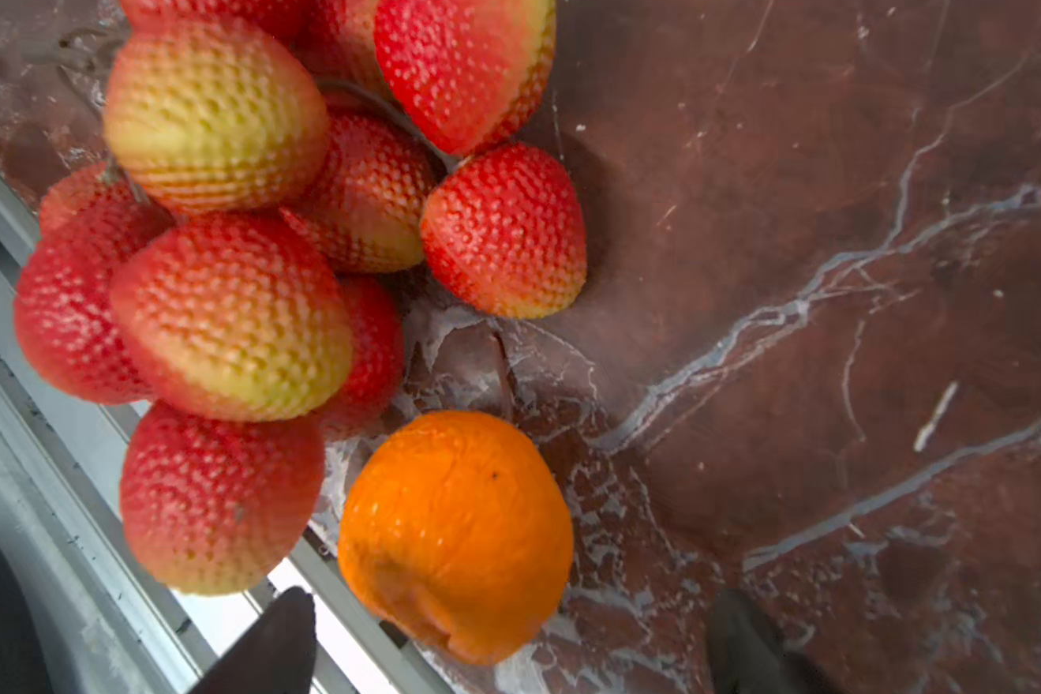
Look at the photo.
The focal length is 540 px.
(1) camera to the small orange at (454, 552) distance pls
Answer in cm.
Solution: 10.0 centimetres.
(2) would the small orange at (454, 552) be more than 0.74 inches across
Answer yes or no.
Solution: Yes.
